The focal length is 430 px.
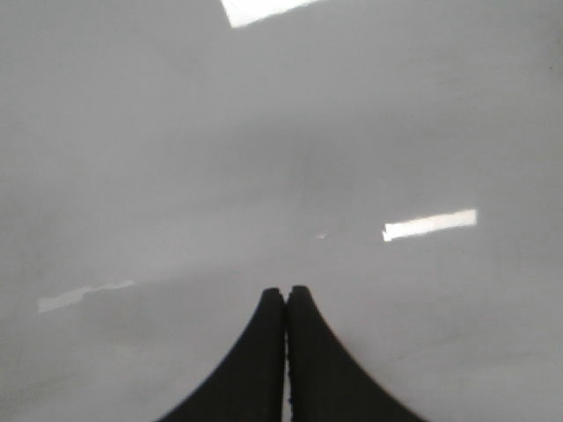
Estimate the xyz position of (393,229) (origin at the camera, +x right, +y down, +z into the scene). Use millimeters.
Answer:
(48, 12, 190)

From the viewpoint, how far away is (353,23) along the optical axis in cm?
19.1

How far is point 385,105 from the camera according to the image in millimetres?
189

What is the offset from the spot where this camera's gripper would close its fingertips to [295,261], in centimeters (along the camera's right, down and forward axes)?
(0.4, -0.4, 8.0)

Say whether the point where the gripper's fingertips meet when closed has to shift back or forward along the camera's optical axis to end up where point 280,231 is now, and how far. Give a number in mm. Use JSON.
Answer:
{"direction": "forward", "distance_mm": 81}

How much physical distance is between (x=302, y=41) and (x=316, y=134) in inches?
1.67

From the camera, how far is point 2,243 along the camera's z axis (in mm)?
220

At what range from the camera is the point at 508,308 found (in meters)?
0.183

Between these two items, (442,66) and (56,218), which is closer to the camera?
(442,66)

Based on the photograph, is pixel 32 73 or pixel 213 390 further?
pixel 32 73

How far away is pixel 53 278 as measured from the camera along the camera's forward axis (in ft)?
0.709

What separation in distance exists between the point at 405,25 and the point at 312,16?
0.041 m

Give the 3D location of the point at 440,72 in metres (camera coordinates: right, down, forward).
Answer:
(0.066, -0.055, 0.185)

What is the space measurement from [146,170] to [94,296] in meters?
0.067

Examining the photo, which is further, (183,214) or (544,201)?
(183,214)

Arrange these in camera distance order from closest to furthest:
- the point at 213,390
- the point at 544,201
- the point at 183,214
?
the point at 213,390
the point at 544,201
the point at 183,214

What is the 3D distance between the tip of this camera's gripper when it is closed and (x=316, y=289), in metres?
0.080

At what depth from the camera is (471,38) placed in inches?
7.22

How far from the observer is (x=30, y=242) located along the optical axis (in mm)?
218

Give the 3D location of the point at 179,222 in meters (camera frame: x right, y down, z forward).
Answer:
(-0.051, 0.010, 0.205)

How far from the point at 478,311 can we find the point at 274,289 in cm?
11.7

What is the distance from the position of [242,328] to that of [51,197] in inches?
4.51

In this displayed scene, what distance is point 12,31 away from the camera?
0.712 feet

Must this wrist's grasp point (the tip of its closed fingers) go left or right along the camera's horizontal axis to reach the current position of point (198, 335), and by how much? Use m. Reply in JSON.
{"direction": "left", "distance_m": 0.042}

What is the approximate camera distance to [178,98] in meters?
0.204

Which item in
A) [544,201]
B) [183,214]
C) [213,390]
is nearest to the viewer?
[213,390]
